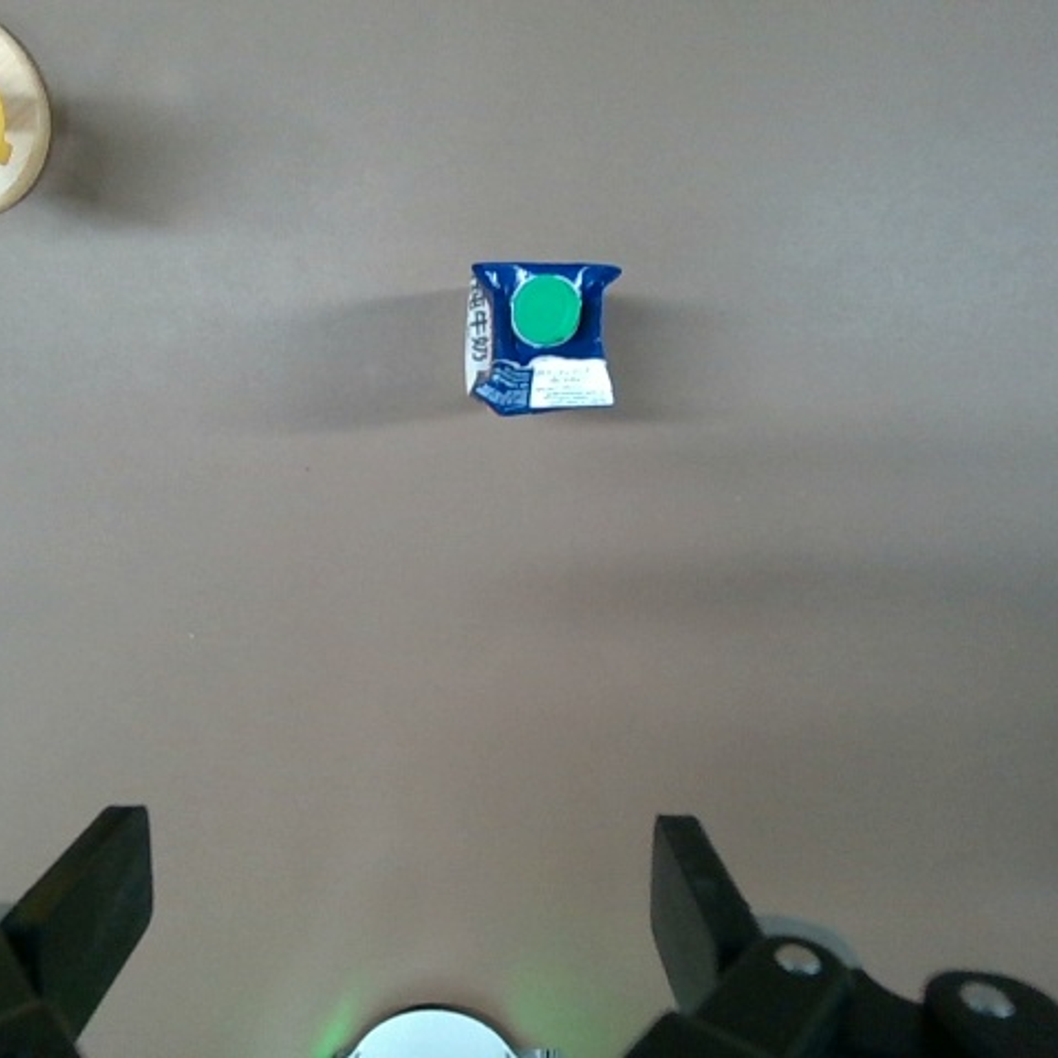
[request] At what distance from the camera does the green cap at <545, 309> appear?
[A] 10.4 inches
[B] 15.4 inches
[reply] [B] 15.4 inches
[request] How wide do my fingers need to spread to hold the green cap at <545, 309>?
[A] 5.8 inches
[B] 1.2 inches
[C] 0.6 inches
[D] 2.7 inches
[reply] [B] 1.2 inches
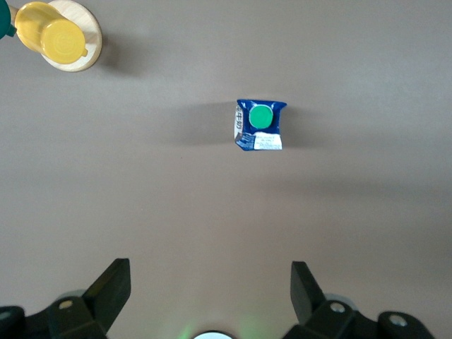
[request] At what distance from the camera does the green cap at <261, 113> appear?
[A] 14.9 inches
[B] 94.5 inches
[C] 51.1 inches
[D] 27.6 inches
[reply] [A] 14.9 inches
